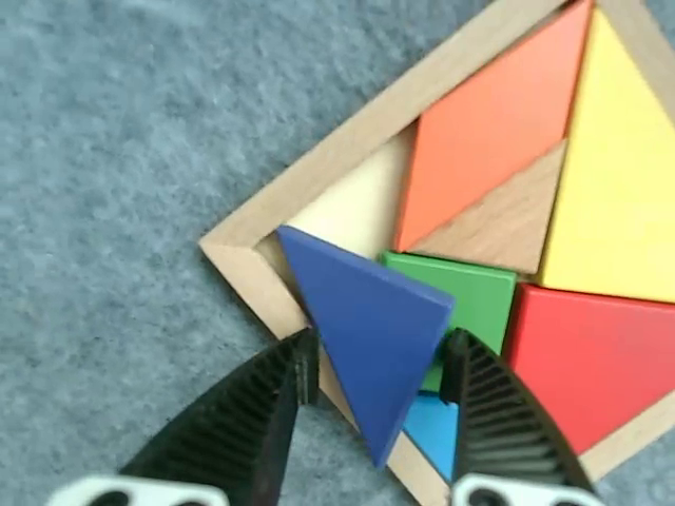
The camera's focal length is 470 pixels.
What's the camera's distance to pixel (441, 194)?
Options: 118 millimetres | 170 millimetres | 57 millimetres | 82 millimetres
118 millimetres
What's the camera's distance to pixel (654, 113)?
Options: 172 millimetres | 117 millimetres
117 millimetres
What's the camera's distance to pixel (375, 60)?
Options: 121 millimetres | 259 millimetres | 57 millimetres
121 millimetres
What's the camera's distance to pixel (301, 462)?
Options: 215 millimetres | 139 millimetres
139 millimetres
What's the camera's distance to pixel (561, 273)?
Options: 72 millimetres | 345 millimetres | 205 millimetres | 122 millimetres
122 millimetres
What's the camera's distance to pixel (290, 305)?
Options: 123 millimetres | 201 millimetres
123 millimetres
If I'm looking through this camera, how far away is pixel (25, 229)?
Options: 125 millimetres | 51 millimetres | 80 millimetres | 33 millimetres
125 millimetres
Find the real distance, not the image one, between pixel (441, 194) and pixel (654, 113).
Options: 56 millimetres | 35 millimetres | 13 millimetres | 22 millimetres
56 millimetres
